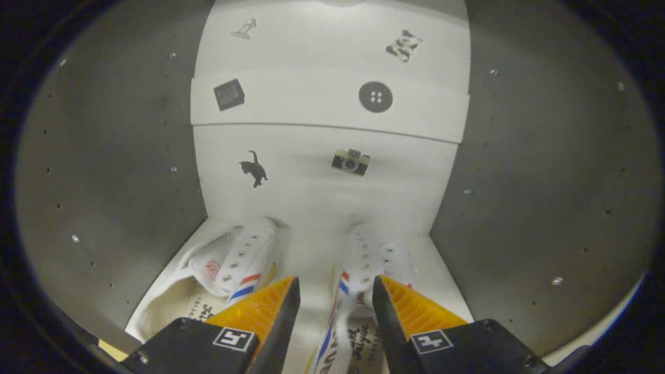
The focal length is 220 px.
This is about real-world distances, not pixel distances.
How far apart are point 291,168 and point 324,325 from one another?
0.650ft

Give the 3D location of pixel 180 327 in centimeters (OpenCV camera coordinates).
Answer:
(-6.6, 6.8, 5.9)

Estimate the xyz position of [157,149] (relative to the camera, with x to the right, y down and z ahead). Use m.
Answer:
(-0.184, -0.049, 0.180)

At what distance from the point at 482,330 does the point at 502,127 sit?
0.668 ft

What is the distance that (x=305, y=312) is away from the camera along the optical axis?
0.172 m

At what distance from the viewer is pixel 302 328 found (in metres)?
0.154

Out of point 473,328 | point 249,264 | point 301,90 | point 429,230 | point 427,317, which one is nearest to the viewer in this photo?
point 473,328

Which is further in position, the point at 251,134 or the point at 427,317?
the point at 251,134

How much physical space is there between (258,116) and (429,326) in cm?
26.5

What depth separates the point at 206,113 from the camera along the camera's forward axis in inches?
9.12

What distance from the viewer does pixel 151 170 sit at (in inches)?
6.84

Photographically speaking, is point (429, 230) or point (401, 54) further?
point (429, 230)

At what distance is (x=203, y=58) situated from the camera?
19.9 centimetres

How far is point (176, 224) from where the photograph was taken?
0.223m

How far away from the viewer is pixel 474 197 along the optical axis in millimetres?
213

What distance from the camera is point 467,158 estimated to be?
0.232m

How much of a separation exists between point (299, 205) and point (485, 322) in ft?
0.830
